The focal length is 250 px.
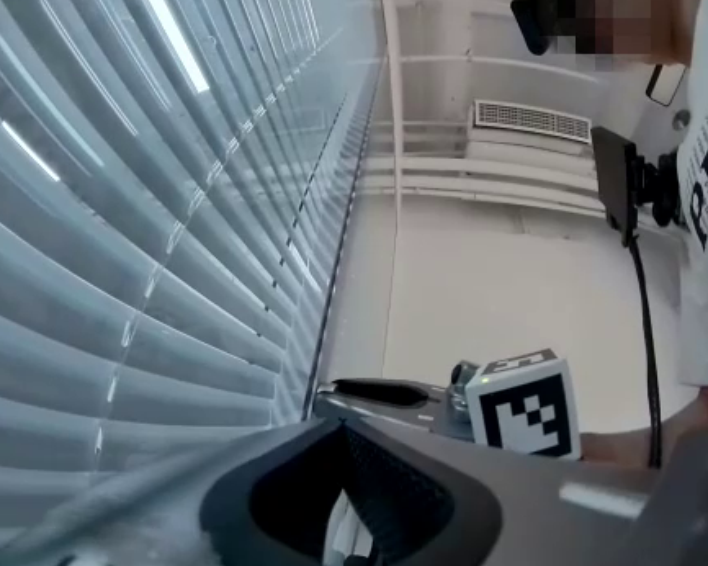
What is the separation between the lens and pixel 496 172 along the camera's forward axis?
4.873ft

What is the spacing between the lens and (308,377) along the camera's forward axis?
209mm

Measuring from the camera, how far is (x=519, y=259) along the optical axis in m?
1.705

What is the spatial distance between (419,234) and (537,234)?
104.3 cm

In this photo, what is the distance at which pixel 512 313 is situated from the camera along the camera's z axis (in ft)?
4.895

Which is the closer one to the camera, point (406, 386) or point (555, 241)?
point (406, 386)

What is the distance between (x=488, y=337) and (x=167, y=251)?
1.648m

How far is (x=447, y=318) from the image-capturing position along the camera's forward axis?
4.898ft

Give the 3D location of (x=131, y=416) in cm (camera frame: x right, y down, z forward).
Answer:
(-9.4, 5.8, 7.4)

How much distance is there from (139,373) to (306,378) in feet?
0.475

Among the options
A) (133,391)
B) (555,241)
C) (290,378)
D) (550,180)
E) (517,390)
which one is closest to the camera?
(133,391)

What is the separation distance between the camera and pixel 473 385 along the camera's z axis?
129 mm

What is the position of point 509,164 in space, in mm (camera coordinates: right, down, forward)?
(1068, -805, 1465)

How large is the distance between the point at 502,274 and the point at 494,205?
2.399 ft

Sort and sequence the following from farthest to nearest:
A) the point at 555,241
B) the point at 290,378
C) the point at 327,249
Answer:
1. the point at 555,241
2. the point at 327,249
3. the point at 290,378

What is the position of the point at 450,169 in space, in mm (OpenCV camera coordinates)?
(642, -747, 1508)

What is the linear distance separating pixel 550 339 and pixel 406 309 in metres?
0.997

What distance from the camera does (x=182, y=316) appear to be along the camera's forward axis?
0.106 m

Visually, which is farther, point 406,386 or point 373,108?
point 373,108

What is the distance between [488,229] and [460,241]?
0.298 metres

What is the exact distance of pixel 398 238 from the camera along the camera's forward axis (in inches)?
71.44

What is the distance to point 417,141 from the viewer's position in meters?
1.782

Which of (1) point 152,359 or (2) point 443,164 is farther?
(2) point 443,164
